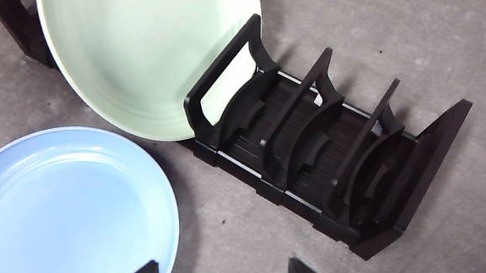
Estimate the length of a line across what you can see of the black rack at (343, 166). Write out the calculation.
Actual span ≈ 17.9 cm
Edges: (209, 66), (428, 186)
Apparent span = √((428 − 209)² + (186 − 66)²) = 250 px
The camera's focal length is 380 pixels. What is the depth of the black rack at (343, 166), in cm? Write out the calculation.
Distance = focal length × actual span / apparent span = 380 × 17.9 / 250 = 27.2 cm
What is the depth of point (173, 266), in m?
0.319
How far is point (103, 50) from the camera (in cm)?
29.6
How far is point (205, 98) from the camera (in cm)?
35.1
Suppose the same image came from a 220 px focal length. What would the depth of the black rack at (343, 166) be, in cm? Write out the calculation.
Distance = focal length × actual span / apparent span = 220 × 17.9 / 250 = 15.8 cm
